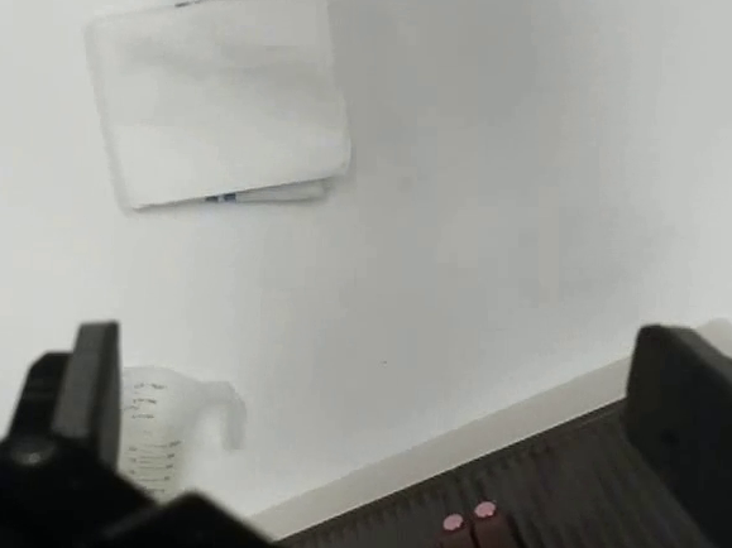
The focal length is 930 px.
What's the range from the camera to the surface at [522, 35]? about 68.2cm
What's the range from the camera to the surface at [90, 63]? about 65.0cm
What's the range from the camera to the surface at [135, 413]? about 70.8cm
